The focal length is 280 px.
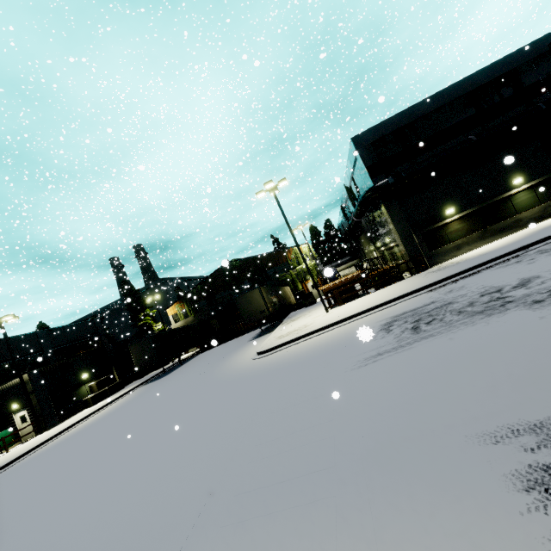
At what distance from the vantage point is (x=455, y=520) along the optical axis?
285 centimetres

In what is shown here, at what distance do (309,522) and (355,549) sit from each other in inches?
30.7

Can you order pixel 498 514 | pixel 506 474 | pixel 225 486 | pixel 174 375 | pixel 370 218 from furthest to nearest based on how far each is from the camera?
pixel 370 218
pixel 174 375
pixel 225 486
pixel 506 474
pixel 498 514

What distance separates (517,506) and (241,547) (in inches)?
129

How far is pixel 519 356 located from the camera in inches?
202

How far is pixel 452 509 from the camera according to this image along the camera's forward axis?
2971 millimetres

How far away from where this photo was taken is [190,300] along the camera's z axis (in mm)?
42219

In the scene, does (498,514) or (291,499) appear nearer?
(498,514)

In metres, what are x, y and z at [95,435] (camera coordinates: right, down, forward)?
(-9.33, 8.30, 14.32)

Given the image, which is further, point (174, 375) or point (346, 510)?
point (174, 375)

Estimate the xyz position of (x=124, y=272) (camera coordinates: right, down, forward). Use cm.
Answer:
(-3880, -77, 7075)

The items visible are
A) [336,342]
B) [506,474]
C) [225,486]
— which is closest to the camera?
[506,474]

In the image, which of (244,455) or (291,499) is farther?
(244,455)

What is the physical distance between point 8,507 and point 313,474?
11.7 m

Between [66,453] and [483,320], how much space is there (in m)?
18.2

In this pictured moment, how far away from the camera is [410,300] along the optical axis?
44.0ft

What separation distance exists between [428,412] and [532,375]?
5.71 ft

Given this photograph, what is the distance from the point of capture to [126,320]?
62406 mm

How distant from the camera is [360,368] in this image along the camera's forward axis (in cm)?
781

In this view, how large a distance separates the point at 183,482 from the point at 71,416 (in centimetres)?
2590

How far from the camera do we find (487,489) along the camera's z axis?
9.89 feet

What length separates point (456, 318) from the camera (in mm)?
8430

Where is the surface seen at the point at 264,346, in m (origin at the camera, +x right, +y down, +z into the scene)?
(-0.66, 4.33, 16.81)
